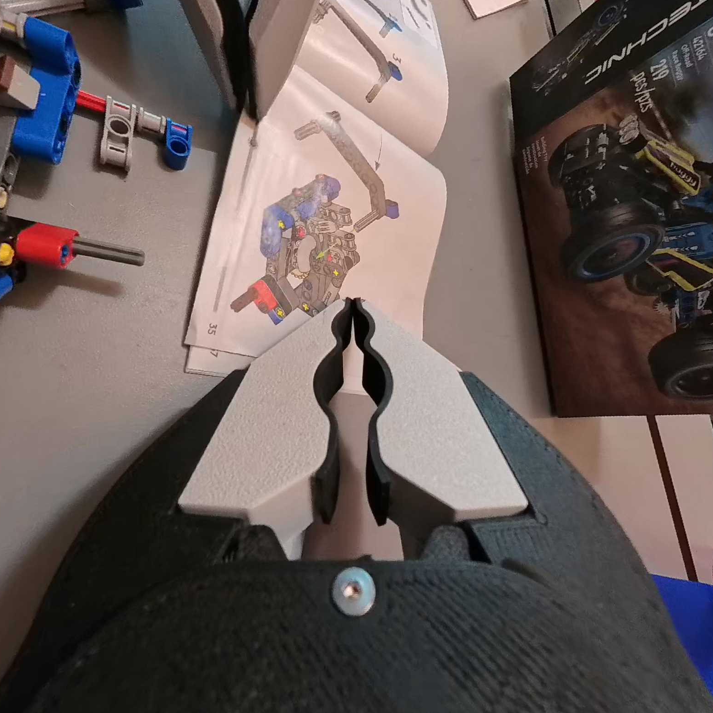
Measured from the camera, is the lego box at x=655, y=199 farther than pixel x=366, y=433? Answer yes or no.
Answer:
Yes
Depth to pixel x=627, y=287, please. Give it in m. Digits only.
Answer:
0.20
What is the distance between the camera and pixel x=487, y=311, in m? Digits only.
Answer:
0.21
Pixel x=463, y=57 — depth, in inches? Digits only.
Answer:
10
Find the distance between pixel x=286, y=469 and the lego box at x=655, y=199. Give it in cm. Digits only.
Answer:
23
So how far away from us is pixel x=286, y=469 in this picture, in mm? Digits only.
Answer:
71
